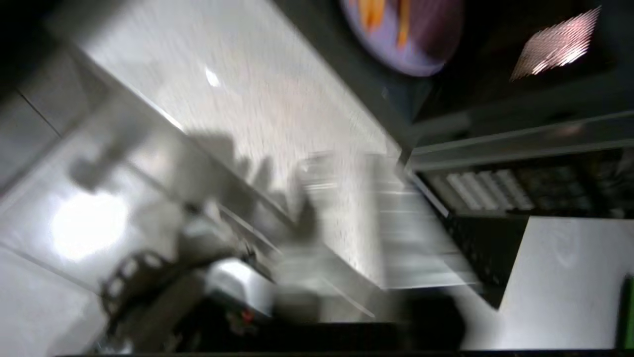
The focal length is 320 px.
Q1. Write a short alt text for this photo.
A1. A blurry, tilted view from a robot's camera shows a speckled pale surface, shiny tiles and a rounded purple object holding orange strips.

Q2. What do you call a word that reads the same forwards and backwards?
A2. A palindrome

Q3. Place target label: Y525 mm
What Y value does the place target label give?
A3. The label gives a Y value of 525 mm.

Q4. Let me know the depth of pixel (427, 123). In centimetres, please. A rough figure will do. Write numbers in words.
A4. Thirty-nine centimetres

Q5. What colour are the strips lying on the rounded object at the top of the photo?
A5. Orange

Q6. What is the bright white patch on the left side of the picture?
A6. It is a glare of light reflecting off the shiny tiles.

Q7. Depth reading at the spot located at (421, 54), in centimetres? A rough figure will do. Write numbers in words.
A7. Thirty-eight centimetres

